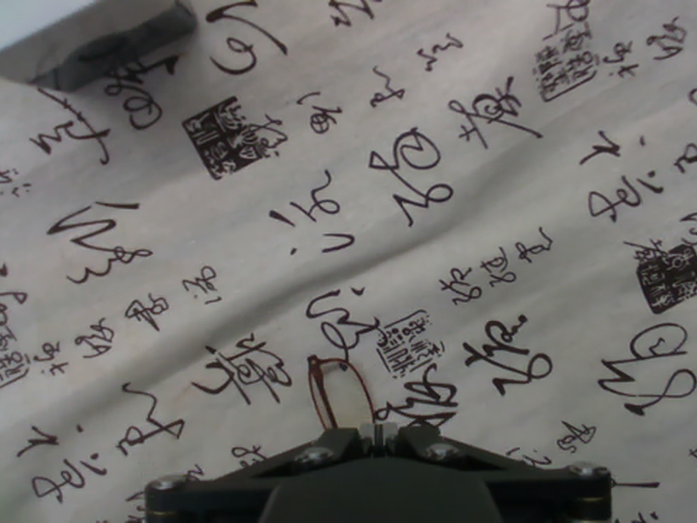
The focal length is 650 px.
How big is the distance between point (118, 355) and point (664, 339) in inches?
10.76

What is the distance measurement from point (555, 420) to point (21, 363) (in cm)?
26.8

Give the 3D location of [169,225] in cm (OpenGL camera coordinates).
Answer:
(-8.6, 1.7, -32.1)

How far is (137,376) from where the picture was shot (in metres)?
0.330

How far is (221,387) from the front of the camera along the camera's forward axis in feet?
1.095

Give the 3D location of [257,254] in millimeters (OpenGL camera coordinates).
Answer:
(-44, 3, -322)

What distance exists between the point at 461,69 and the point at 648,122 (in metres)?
0.096

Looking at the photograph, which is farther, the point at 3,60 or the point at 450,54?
the point at 450,54

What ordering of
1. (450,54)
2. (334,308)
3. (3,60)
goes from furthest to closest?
1. (334,308)
2. (450,54)
3. (3,60)

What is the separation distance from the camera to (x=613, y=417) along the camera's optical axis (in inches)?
13.15

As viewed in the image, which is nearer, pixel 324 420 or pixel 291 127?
pixel 291 127

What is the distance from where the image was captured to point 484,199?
31.6 cm

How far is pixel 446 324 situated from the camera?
0.327m

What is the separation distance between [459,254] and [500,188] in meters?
0.038

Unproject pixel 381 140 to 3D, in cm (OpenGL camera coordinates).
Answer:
(1.6, 5.8, -31.3)

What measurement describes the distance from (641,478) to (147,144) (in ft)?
0.988

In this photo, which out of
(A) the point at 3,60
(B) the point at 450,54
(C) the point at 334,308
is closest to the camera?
(A) the point at 3,60

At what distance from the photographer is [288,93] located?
0.311m

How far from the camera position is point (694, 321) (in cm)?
32.6

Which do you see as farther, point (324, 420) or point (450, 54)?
point (324, 420)

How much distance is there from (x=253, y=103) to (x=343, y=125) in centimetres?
4.3

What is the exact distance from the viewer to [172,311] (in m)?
0.326

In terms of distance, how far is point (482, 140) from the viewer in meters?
0.310
